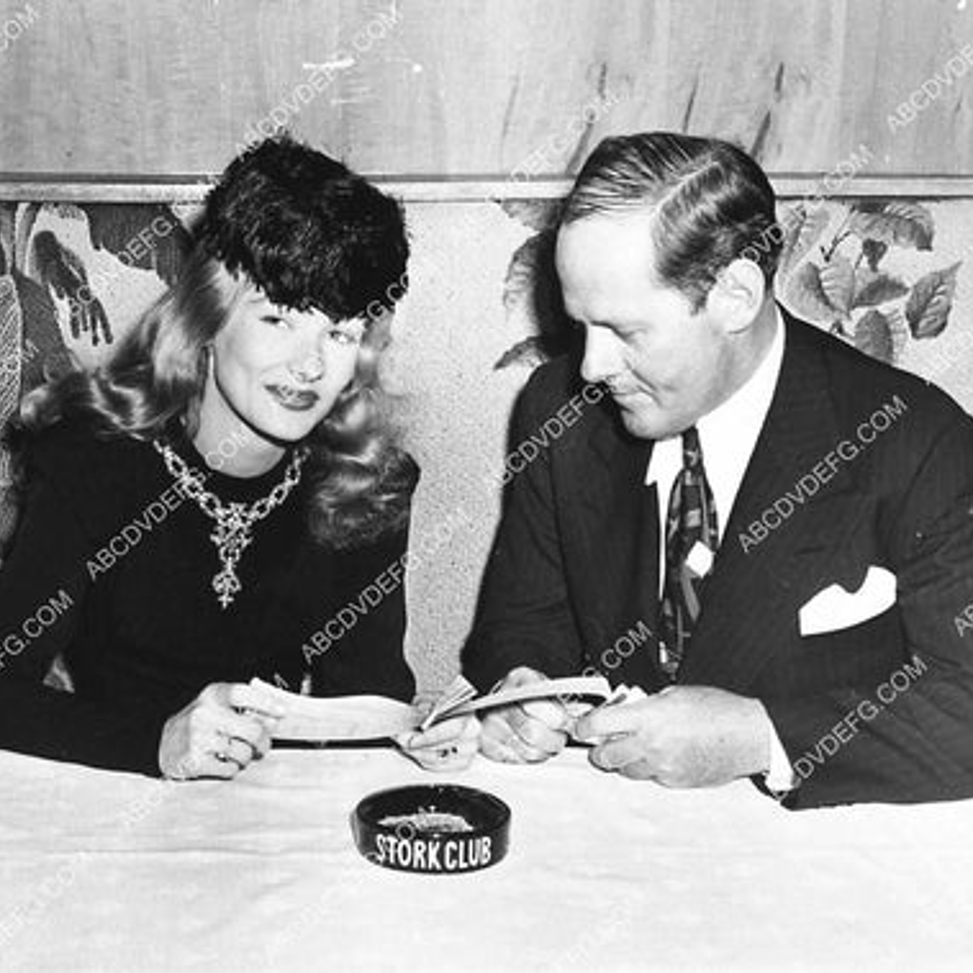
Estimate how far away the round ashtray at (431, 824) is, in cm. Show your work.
Edges: (351, 828), (510, 828)
True span ≈ 16.0 cm
Span in the image = 510 - 351 = 159 px
Focal length ≈ 1630 px
Distance = focal length × true span / span in the image = 1630 × 16.0 / 159 = 164.0 cm
